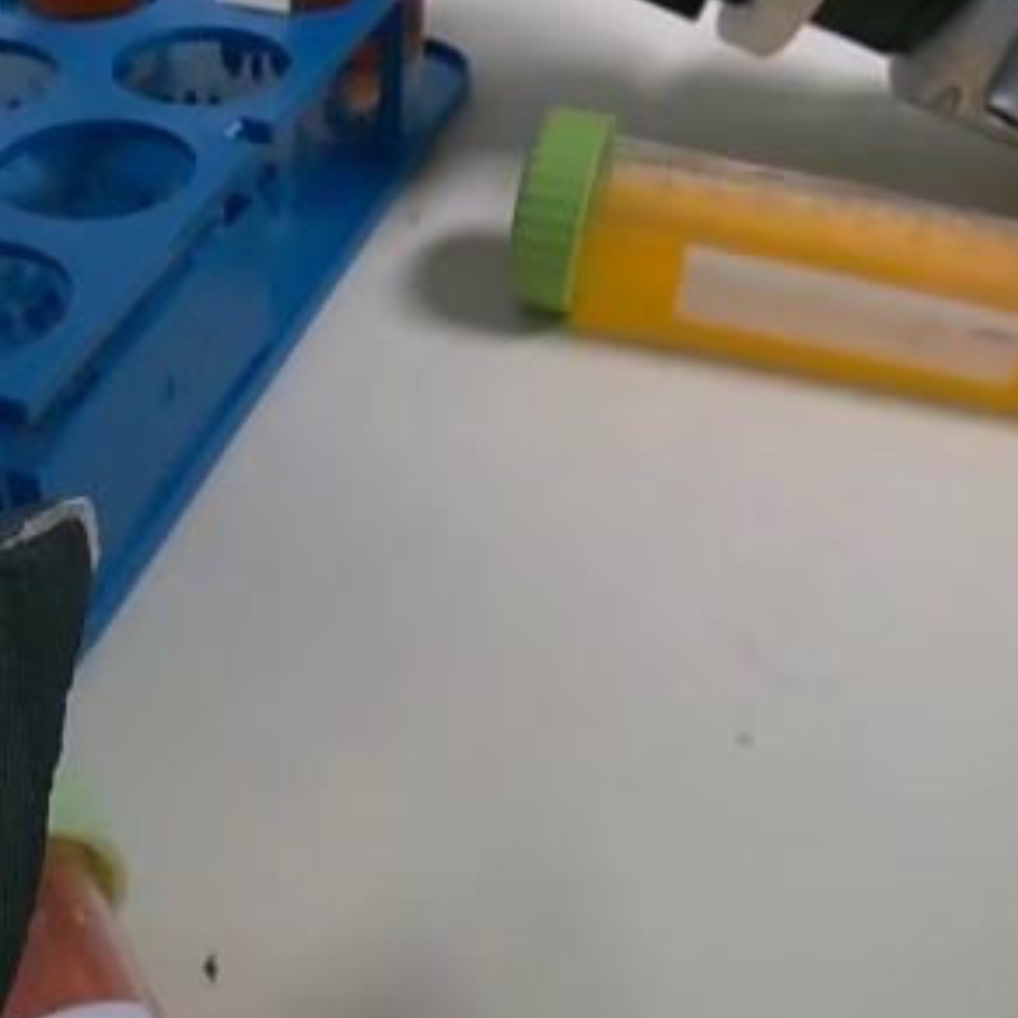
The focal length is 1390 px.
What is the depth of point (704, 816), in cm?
16.8
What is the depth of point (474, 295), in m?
0.253
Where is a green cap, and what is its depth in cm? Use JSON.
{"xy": [568, 162], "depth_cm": 24.1}
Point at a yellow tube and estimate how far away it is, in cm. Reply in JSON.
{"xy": [662, 246], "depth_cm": 23.7}
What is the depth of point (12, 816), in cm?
8.5
